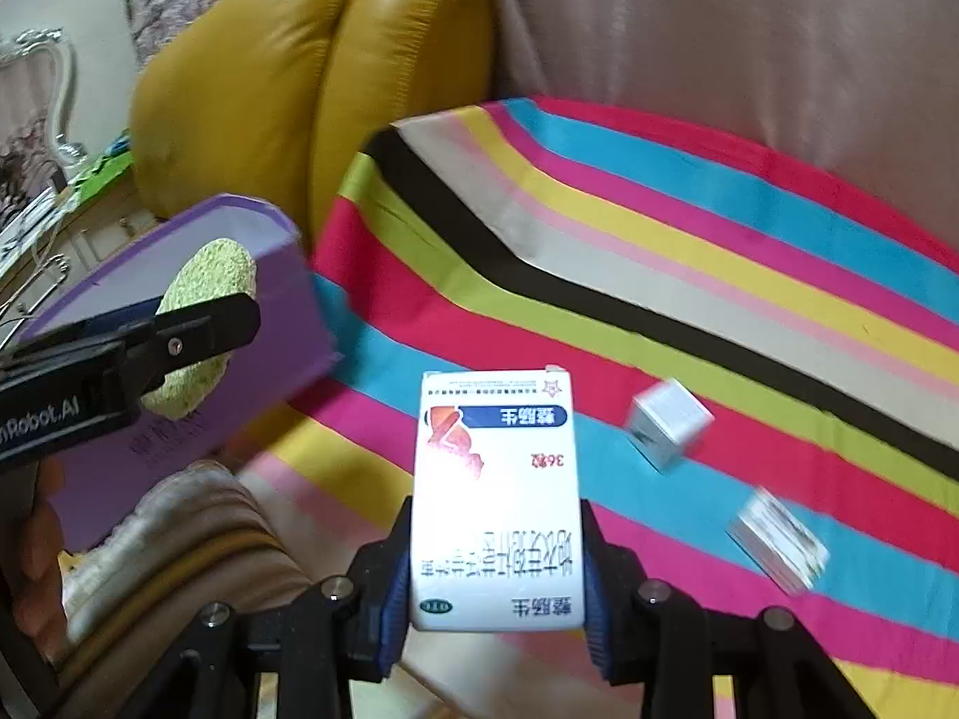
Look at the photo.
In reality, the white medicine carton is 3.9 cm wide.
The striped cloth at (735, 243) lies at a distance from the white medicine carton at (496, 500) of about 46.3 cm.
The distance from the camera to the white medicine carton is 9.7 cm.
